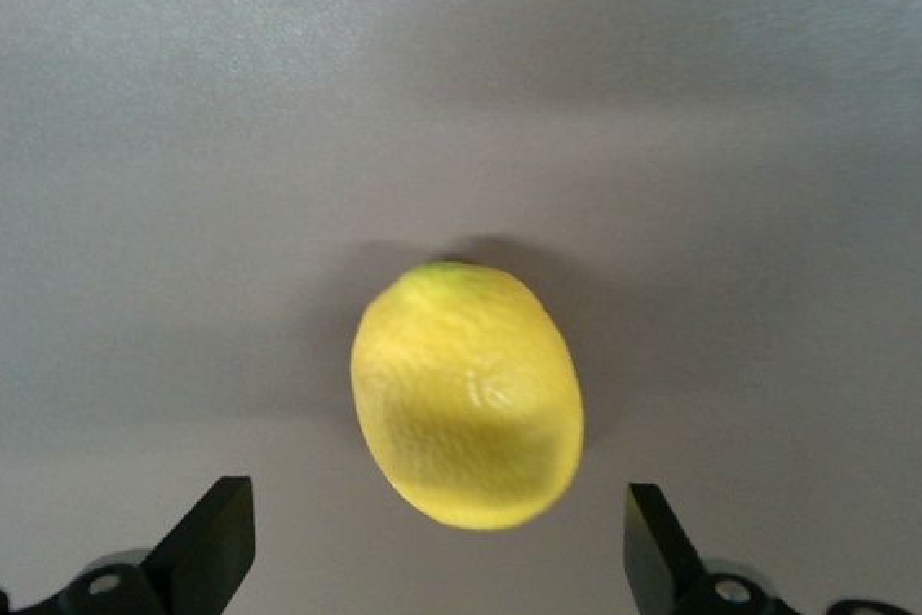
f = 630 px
> How much jaw opening does the lemon require?
[a] 9 cm
[b] 6 cm
[b] 6 cm
> Tell me how far into the scene the lemon sits, measured from the camera.
[a] 5 cm
[b] 9 cm
[c] 16 cm
[c] 16 cm
